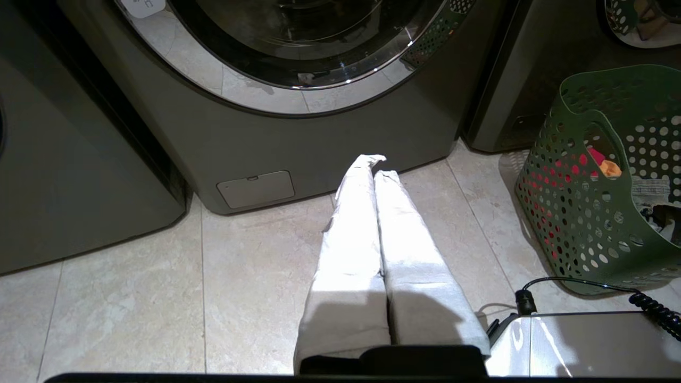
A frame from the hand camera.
Comparing the spot at 343,81 with the spot at 260,288, the object at greater depth is the spot at 260,288.
As the crow flies, the spot at 260,288 to the spot at 558,201 is 647 millimetres.
From the viewpoint, the spot at 558,201 is farther than the spot at 271,74 by approximately 119 millimetres.
The spot at 538,72 appears at a camera distance of 721 millimetres.
